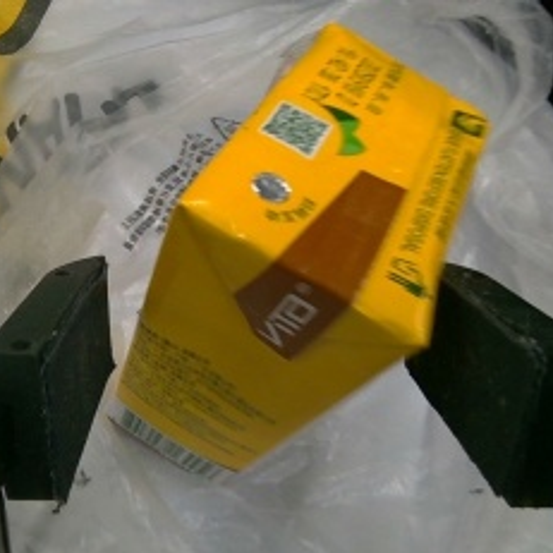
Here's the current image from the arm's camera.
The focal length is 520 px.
### The bag at <89, 101> lands on which side, right or left, if the image is flipped side-to-side?
Right

### Which half of the frame is the worse place to drop a tool that must not touch the part of the bag at <89, 101>, left or right?
Left

